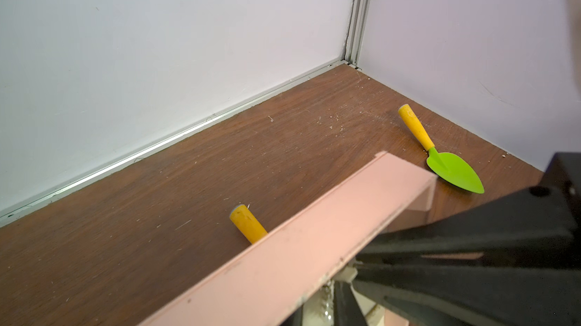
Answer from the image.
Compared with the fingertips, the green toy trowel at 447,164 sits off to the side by 9.5 inches right.
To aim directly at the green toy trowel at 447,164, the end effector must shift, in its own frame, down.
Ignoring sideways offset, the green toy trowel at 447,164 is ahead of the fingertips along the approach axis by 12.0 inches.
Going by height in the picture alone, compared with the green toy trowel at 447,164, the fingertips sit lower.
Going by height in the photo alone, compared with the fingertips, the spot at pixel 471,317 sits lower.
